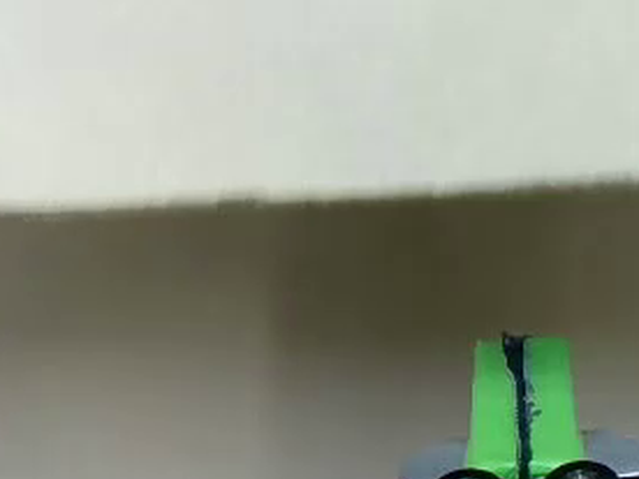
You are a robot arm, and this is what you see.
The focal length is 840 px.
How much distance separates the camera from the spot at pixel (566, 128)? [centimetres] roughly 11.7 centimeters
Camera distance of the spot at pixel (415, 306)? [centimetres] roughly 22.9 centimeters
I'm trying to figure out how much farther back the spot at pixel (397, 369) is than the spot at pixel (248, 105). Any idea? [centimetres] roughly 9.4 centimeters
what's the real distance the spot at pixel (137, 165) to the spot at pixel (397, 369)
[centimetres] roughly 11.5 centimeters
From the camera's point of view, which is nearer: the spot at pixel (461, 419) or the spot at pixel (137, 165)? the spot at pixel (137, 165)
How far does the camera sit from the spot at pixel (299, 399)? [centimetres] roughly 22.7 centimeters
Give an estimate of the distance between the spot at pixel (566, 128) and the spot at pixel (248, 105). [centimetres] roughly 4.9 centimeters
